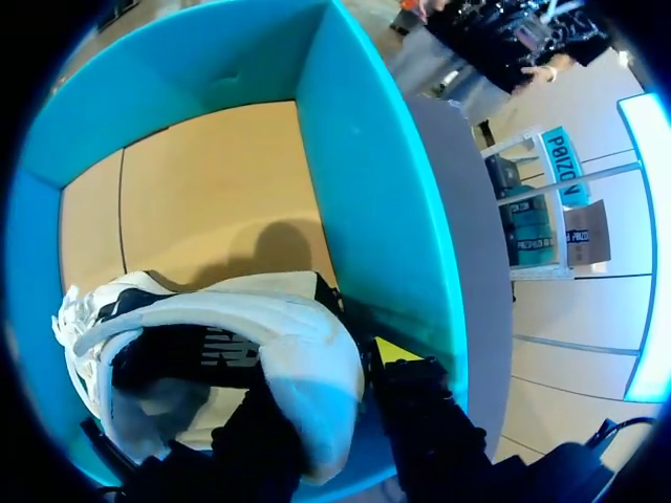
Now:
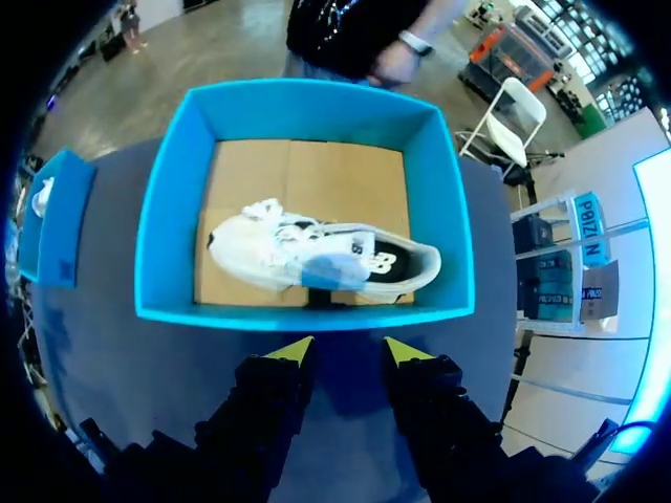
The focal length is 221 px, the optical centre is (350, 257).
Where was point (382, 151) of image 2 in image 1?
[260, 108]
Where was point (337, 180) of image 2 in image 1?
[185, 184]
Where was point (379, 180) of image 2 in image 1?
[257, 158]
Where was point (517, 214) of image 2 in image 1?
[477, 156]
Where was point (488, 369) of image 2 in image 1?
[487, 377]
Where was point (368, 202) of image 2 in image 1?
[241, 205]
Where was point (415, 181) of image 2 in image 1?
[320, 141]
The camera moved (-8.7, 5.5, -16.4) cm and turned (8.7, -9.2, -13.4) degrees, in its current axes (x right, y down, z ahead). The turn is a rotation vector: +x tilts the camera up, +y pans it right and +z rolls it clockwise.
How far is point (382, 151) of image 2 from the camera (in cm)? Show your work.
In image 1: (260, 108)
Lens distortion: too large to triangulate
Depth by eye ~ 37.7 cm
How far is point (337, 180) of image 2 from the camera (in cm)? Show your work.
In image 1: (185, 184)
Lens distortion: too large to triangulate
Depth by eye ~ 35.0 cm
